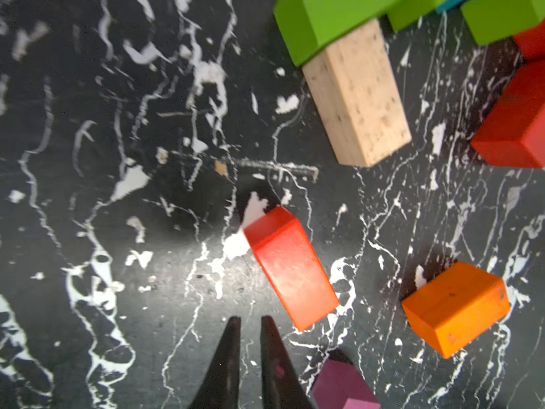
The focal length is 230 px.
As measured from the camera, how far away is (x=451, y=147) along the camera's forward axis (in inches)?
6.83

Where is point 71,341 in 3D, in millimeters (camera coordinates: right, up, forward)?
(-119, -76, 126)

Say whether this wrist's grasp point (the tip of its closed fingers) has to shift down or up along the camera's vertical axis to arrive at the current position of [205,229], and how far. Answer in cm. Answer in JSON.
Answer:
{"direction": "up", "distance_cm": 3.5}

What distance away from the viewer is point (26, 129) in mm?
101

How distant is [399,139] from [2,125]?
19.7 cm

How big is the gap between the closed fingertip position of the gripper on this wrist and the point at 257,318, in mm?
67

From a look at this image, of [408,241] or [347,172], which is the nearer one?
[347,172]

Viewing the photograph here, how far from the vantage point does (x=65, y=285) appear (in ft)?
0.392

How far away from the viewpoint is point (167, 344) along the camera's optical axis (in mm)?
143

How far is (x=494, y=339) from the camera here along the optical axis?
0.233 metres

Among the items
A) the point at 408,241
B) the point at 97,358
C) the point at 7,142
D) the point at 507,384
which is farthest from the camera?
the point at 507,384

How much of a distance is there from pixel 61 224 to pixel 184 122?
0.273ft

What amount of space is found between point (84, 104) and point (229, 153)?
0.075 meters

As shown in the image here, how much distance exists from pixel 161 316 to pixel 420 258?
191 millimetres

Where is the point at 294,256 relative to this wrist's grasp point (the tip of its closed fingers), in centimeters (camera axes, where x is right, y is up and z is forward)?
(2.0, 2.3, 2.8)

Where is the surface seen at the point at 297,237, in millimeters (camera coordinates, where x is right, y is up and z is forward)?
(13, -16, 122)

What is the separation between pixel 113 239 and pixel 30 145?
0.058m

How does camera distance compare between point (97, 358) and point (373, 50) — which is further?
point (97, 358)

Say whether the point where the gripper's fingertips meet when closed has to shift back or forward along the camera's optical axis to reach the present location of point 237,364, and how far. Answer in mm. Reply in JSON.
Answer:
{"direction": "back", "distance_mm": 18}

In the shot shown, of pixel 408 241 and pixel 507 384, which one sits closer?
pixel 408 241

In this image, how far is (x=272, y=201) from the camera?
144mm

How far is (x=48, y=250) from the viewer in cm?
11.4

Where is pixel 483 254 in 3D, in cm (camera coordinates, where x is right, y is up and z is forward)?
(17.3, -3.8, 20.6)

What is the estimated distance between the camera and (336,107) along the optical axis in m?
0.121

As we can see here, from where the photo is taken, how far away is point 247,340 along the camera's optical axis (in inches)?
6.27

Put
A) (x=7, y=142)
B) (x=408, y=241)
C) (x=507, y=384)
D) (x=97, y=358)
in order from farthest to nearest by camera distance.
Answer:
(x=507, y=384) → (x=408, y=241) → (x=97, y=358) → (x=7, y=142)

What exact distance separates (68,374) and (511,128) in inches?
12.07
